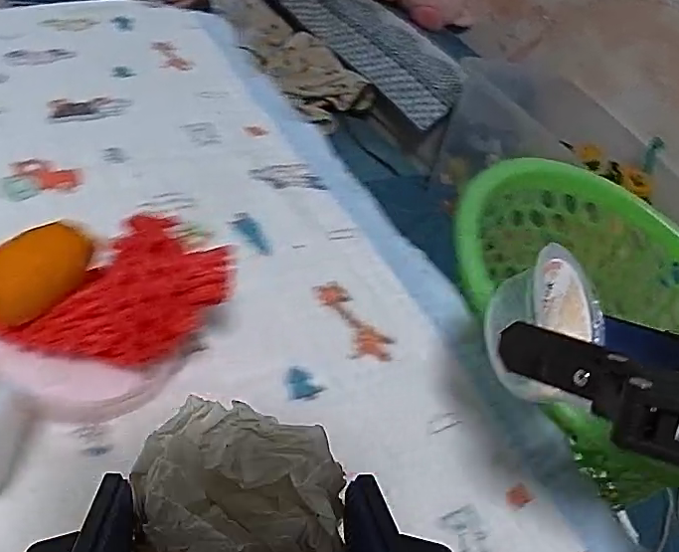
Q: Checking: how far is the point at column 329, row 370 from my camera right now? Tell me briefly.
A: In camera coordinates, the point at column 329, row 370 has a depth of 28 cm.
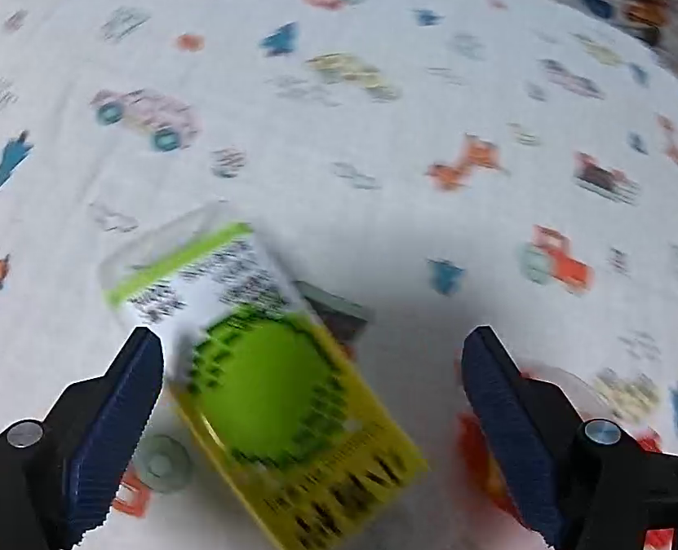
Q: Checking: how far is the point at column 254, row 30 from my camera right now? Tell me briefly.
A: In camera coordinates, the point at column 254, row 30 has a depth of 26 cm.
